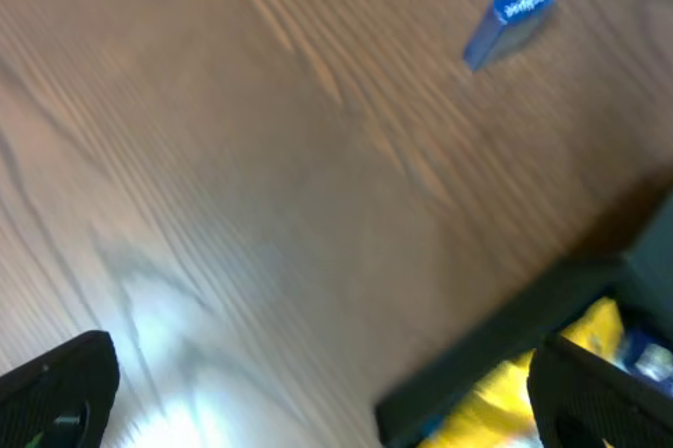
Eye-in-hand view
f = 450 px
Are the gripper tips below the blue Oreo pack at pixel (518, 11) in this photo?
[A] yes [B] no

A

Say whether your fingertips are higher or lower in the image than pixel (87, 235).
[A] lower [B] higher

A

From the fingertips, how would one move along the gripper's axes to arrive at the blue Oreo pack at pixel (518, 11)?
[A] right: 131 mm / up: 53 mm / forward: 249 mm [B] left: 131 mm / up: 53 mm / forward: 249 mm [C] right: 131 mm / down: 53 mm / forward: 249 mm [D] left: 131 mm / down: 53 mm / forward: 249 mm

A

